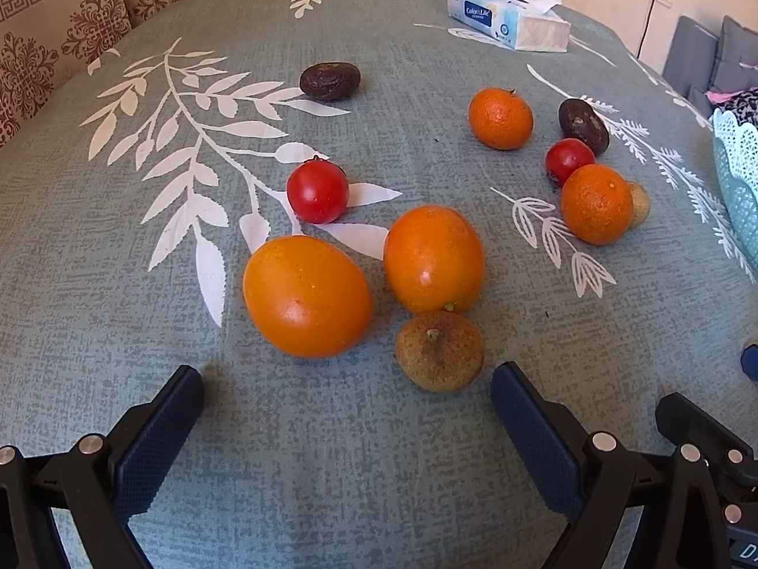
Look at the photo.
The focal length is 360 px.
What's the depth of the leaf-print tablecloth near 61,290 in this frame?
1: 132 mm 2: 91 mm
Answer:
1
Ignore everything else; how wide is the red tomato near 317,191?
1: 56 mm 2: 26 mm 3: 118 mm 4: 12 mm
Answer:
2
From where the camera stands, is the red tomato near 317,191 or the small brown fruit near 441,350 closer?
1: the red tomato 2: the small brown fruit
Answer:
2
